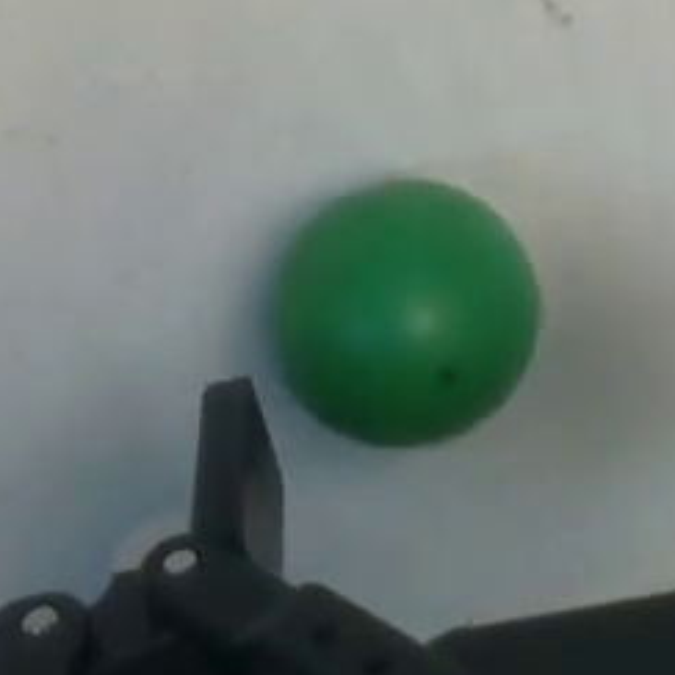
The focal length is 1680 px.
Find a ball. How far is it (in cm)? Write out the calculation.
Pixel: (410, 313)
Edge pixels: (275, 351), (535, 274)
Span in pixels = sqrt((535 - 275)^2 + (351 - 274)^2) = 271 px
Real span ≈ 4.3 cm
Distance from the camera = focal length * real span / span in pixels = 1680 * 4.3 / 271 = 26.7 cm
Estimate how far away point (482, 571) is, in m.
0.335
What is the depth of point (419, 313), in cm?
25.7
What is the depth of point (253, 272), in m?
0.290
